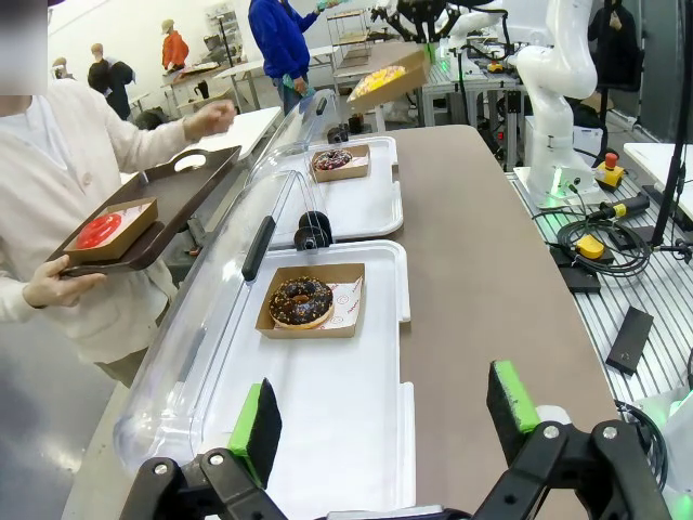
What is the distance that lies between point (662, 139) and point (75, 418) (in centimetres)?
469.3

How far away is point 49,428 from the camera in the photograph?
1453 millimetres

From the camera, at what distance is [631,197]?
0.835m

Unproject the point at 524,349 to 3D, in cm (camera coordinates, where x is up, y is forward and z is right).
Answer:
(-10.7, 45.9, 22.8)

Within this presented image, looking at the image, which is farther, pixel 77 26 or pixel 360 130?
pixel 77 26

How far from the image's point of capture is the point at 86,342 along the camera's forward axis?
25.82 inches

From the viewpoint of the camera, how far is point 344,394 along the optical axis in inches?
17.80

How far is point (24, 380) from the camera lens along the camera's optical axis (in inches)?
67.64

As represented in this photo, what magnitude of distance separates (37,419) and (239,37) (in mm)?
4200

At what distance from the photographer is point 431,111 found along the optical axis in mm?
2367

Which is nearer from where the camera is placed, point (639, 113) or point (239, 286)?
point (239, 286)

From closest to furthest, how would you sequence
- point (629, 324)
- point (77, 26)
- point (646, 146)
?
point (629, 324)
point (646, 146)
point (77, 26)

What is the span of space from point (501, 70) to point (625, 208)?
1810mm

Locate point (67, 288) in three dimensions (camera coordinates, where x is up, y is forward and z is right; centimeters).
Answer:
(-3.1, 44.2, -38.0)

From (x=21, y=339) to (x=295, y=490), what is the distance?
2758mm

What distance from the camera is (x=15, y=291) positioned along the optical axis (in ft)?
1.456

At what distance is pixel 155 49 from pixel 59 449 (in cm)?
426.9

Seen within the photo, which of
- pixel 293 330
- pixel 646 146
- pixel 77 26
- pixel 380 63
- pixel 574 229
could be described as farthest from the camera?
pixel 77 26

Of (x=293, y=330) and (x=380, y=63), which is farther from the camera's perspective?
(x=380, y=63)

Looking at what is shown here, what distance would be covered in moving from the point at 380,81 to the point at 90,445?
1.793 meters

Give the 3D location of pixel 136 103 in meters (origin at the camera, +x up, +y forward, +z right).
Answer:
(1.928, 3.937, -2.483)

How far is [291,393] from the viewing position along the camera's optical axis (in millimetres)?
466

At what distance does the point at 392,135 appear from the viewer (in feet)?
3.503
